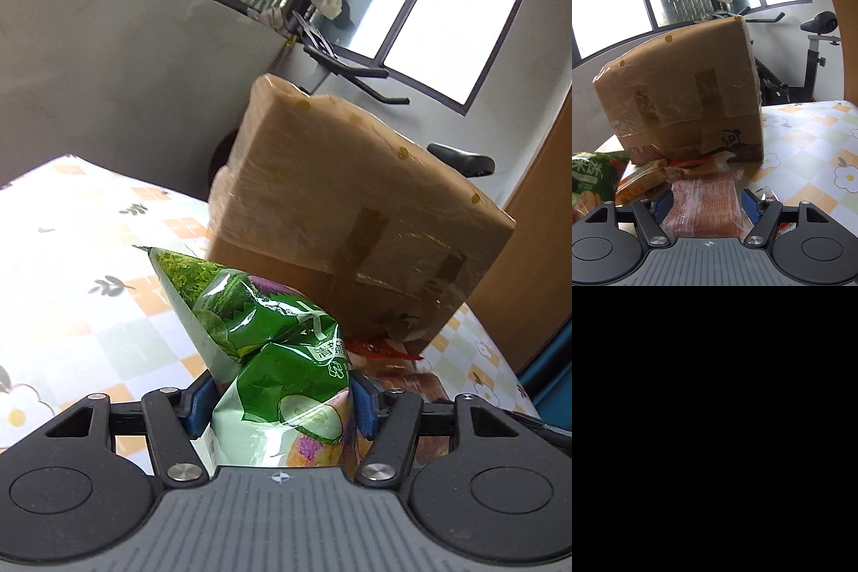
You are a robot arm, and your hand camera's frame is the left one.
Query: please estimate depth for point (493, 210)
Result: Along the camera's viewing axis, point (493, 210) is 28.1 cm out.
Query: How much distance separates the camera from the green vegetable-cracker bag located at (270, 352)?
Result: In camera coordinates, the green vegetable-cracker bag located at (270, 352) has a depth of 11.2 cm.
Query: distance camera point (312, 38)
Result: Seen from the camera, point (312, 38) lies at a depth of 98.9 cm.
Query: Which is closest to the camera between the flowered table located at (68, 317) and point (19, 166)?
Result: Between the flowered table located at (68, 317) and point (19, 166), the one more in the foreground is the flowered table located at (68, 317).
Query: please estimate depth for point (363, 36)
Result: The range from the camera to point (363, 36) is 131.8 cm.
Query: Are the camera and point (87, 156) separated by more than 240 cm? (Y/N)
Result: N
